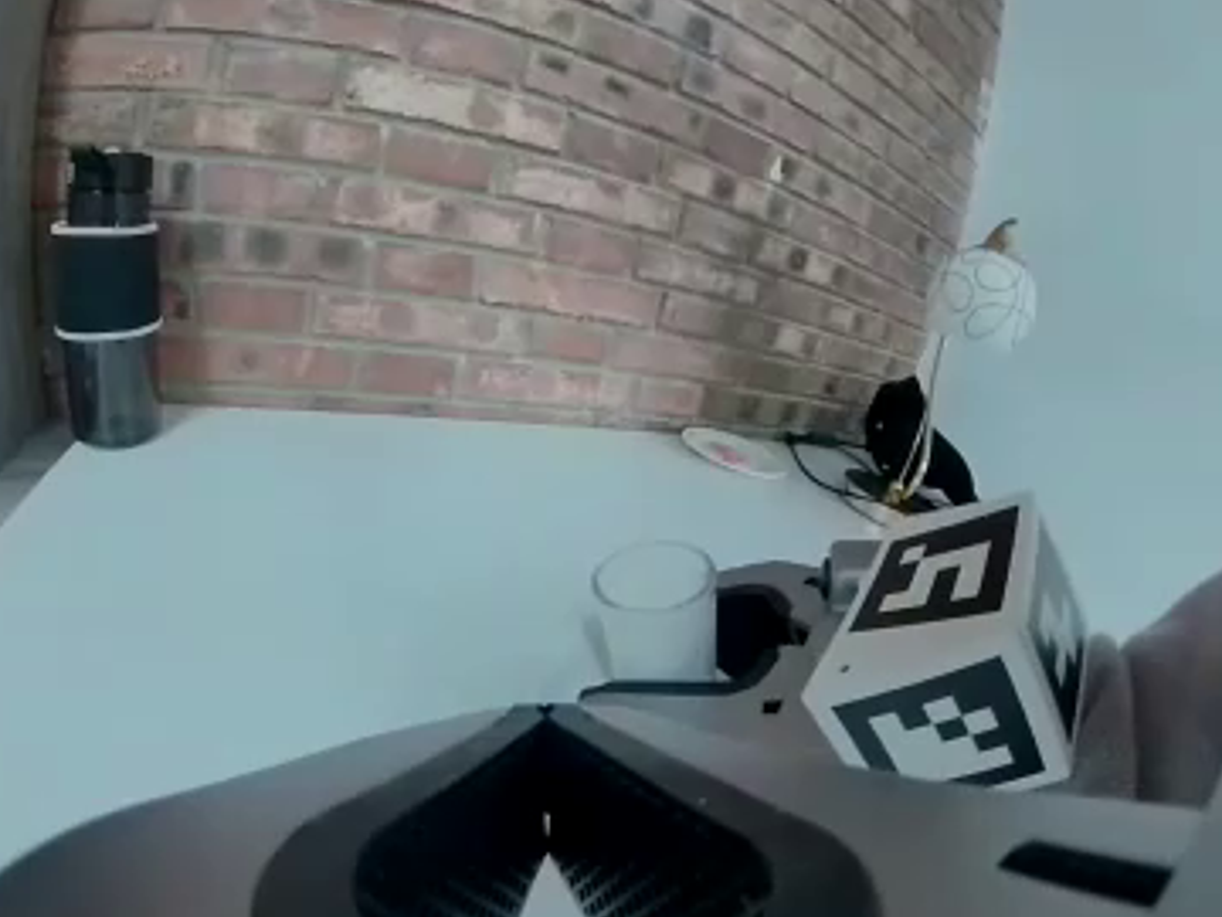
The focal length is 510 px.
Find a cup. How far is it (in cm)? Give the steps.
Pixel: (660, 613)
Edges: (592, 613), (717, 613)
Size in pixels = 717 - 592 = 125 px
Actual size ~ 5.6 cm
Distance from the camera = focal length * actual size / size in pixels = 510 * 5.6 / 125 = 22.8 cm
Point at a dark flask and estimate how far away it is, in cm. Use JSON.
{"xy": [103, 303], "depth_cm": 32.0}
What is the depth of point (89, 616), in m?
0.229
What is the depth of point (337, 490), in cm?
41.6
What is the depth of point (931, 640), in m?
0.118
